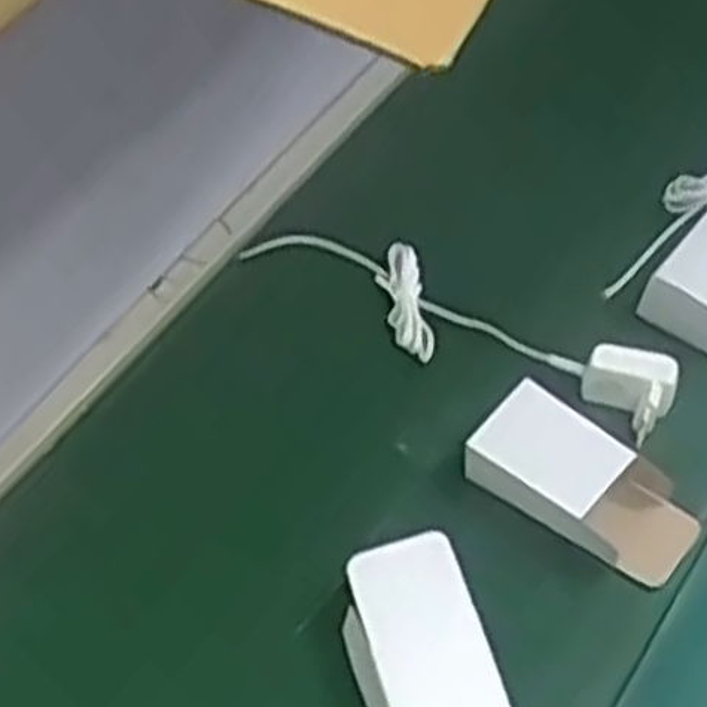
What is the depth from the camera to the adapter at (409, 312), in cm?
82.0
